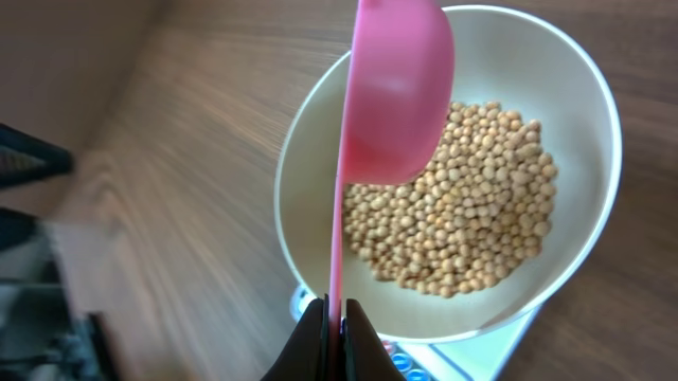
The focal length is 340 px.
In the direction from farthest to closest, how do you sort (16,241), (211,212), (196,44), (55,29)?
(55,29) > (196,44) > (211,212) > (16,241)

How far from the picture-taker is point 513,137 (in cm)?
19.3

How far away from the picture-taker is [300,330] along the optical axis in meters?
0.072

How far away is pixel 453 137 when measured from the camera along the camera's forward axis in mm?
205

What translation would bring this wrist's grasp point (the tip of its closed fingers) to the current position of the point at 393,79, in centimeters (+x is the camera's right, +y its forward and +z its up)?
(1.6, 0.0, 6.5)

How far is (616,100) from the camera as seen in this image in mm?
210

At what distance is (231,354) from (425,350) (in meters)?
0.211

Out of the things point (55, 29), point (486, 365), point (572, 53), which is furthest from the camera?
point (55, 29)

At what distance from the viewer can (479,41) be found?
6.85 inches

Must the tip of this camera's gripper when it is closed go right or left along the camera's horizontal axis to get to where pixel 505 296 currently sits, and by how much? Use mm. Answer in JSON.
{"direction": "right", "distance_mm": 80}

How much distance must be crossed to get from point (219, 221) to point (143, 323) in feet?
0.590

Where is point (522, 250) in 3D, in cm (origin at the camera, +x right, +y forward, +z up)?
(9.7, 17.7, -3.2)

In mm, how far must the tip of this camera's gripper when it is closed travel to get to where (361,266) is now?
122

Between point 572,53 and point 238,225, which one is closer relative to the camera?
point 572,53

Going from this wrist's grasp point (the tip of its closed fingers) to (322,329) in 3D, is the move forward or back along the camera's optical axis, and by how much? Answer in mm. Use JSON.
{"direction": "back", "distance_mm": 21}

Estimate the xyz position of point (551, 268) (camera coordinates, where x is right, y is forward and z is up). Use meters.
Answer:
(0.090, 0.141, -0.033)

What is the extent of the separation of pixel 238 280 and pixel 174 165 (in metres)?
0.239

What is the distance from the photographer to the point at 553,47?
143mm

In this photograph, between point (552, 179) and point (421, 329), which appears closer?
point (421, 329)

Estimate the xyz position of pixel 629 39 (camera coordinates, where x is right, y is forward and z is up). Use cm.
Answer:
(18.6, 21.5, 9.5)

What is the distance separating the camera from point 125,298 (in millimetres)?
485

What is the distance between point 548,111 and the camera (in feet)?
0.571

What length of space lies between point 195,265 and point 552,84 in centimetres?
39.5

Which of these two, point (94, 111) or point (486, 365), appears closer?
point (486, 365)

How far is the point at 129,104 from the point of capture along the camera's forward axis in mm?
676

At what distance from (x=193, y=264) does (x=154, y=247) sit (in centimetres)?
10.2

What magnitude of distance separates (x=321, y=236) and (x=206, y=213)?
0.850ft
